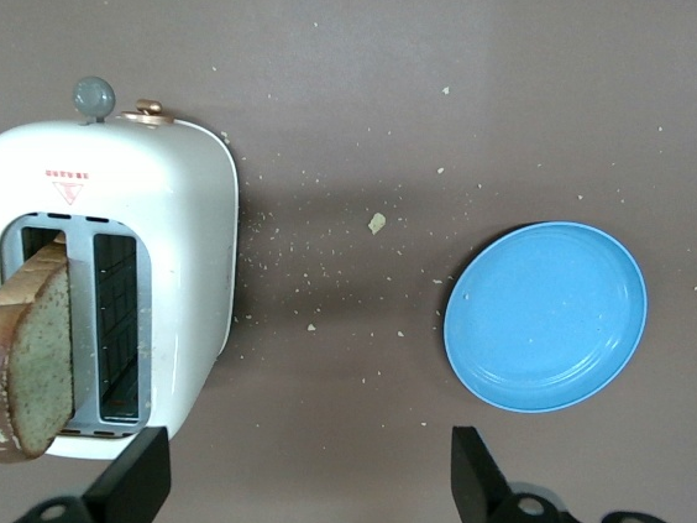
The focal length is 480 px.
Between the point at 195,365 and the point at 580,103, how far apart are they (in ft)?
1.29

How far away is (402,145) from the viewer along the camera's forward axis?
0.43 metres

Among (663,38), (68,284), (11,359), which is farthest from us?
(663,38)

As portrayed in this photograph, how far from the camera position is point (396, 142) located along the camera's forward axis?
0.43 m

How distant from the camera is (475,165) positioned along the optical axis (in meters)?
0.44

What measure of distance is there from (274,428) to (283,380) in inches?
2.29

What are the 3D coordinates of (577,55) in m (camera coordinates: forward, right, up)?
(0.416, 0.201, 0.181)

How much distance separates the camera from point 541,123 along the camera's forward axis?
1.413 ft

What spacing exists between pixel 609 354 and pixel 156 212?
0.45m

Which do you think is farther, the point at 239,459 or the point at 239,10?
the point at 239,459

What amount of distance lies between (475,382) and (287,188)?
268 mm

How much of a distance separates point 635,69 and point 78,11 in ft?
1.57

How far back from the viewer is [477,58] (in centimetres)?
41.2

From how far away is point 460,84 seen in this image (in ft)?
1.37

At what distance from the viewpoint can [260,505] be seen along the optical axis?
534 millimetres

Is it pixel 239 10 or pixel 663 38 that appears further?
pixel 663 38

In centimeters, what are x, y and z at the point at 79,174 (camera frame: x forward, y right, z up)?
(26.4, -15.1, 4.8)

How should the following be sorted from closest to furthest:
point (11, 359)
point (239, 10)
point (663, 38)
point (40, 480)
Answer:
point (11, 359) → point (239, 10) → point (663, 38) → point (40, 480)

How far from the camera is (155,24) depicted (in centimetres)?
39.0

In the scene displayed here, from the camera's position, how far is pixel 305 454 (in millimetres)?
518

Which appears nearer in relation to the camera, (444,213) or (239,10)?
(239,10)

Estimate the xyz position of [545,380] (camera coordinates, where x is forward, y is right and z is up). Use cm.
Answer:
(49.9, 20.5, -12.3)

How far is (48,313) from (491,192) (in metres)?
0.36
